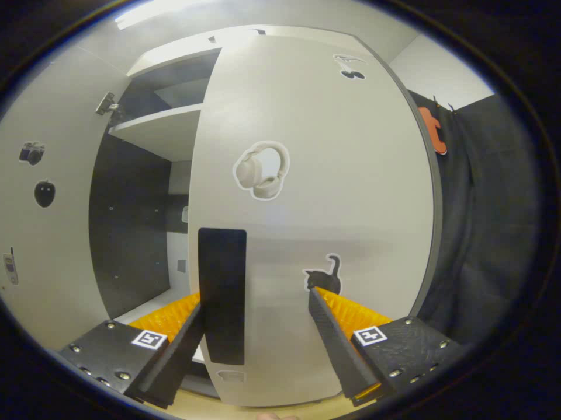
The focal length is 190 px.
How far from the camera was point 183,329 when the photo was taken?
75 mm

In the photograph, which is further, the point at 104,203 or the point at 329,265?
the point at 104,203

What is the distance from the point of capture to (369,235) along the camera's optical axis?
6.15 inches

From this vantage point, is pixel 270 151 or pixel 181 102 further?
pixel 181 102

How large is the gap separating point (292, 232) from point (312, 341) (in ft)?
0.438

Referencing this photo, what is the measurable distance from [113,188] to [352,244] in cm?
41.7

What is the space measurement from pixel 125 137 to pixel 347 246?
0.436 m

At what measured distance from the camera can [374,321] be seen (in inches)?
3.36

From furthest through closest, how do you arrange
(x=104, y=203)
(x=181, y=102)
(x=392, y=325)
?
(x=181, y=102), (x=104, y=203), (x=392, y=325)

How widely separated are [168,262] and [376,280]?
1.742ft

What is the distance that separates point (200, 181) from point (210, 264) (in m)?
0.082

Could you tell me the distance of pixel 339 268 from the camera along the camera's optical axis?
15.2 cm

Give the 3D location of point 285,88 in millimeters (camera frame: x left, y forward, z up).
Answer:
(-10, 162, 149)

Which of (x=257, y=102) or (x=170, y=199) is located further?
(x=170, y=199)

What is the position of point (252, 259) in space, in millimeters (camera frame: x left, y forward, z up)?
(22, 147, -46)

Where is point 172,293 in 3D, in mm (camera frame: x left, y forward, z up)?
(311, 429, -282)

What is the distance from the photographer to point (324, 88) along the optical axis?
0.165 metres

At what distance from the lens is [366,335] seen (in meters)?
0.067

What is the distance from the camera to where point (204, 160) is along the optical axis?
151mm

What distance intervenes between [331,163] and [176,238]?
0.478 metres

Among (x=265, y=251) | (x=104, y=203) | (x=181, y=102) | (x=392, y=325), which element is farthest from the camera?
(x=181, y=102)

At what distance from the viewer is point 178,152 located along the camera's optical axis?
0.395 metres

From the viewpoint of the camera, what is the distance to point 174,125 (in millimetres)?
251
